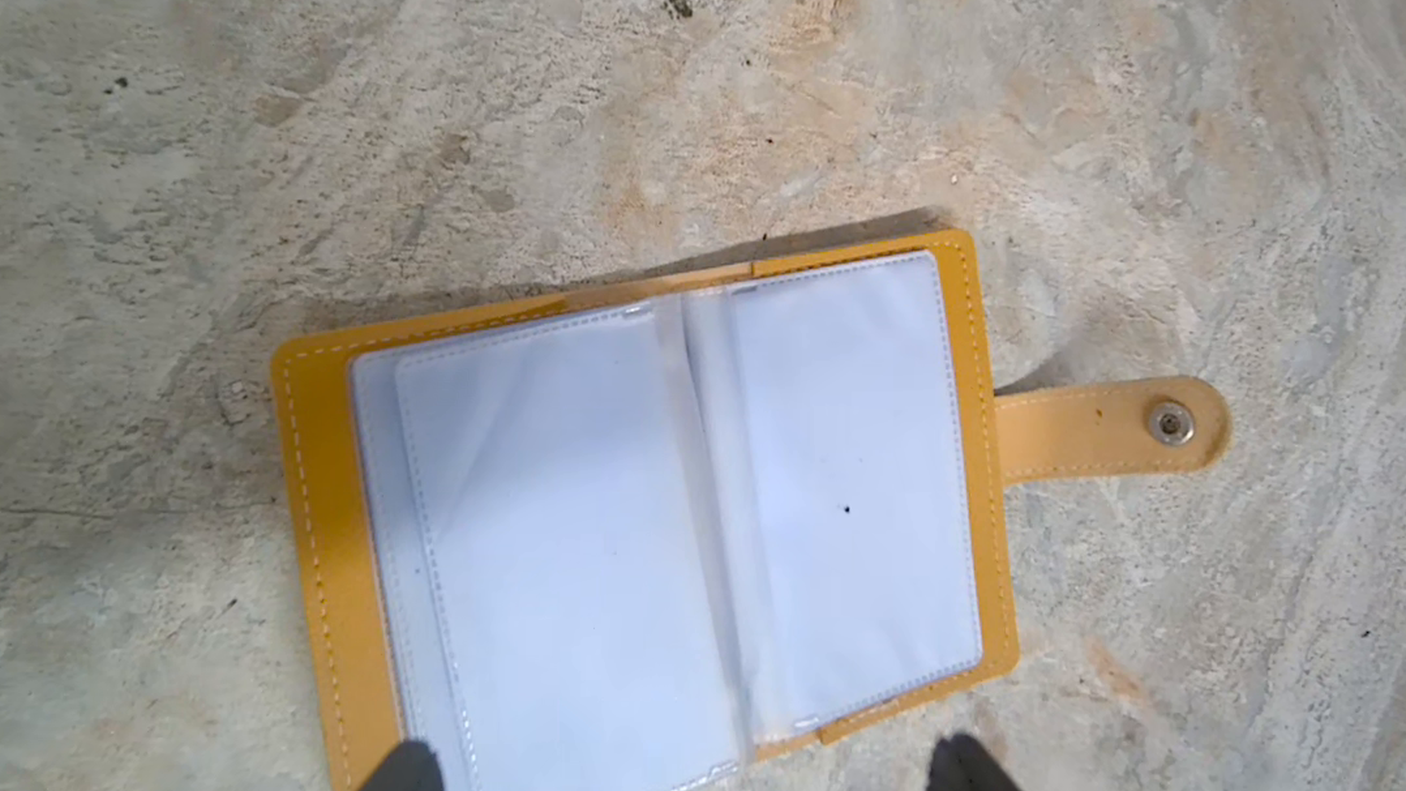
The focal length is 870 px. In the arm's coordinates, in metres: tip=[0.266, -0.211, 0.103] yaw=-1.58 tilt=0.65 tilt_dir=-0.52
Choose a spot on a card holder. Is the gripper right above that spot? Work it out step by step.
Card holder: pixel (652, 518)
Where the gripper would land: (543, 580)
Error right in the picture ≈ 0.023 m
Error up in the picture ≈ 0.009 m
Picture right, in the arm's axes = (cos(yaw), sin(yaw)) = (cos(-1.58), sin(-1.58)) = (-0.009, -1.000)
Picture up, in the arm's axes = (-sin(yaw), cos(yaw)) = (1.000, -0.009)
Move = error right · picture right + error up · picture up = 0.023 · (-0.009, -1.000) + 0.009 · (1.000, -0.009) = (0.009, -0.023) m
New position = tip + move = (0.266, -0.211) + (0.009, -0.023) = (0.275, -0.234) m
Distance to move = √(0.009² + (-0.023)²) = 0.025 m
Lined up (within 0.02 m)? 0.025 ≥ 0.02, so no
